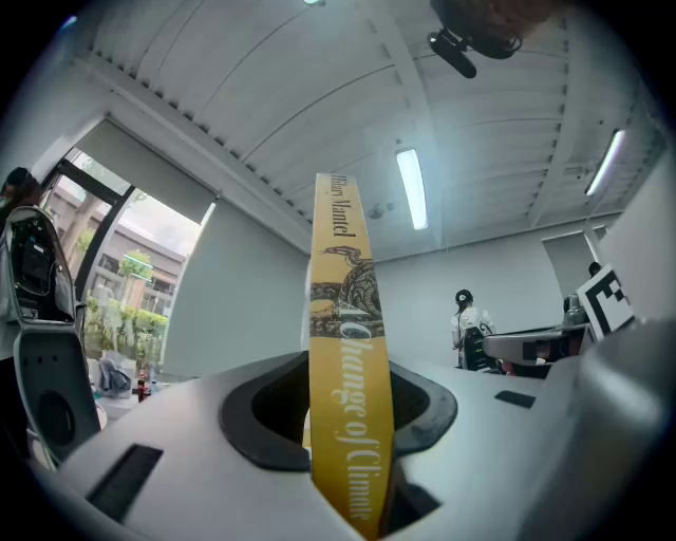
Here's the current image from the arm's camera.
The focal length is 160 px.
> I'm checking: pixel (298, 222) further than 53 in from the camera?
yes
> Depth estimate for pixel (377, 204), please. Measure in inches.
I'd estimate 73.3 in.
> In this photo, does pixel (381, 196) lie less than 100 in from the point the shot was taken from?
yes
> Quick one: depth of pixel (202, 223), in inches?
About 54.7 in from the camera.
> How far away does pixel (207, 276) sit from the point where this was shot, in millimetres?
Pixel (207, 276) sits about 1381 mm away.
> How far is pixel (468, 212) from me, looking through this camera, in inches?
Its depth is about 80.7 in.
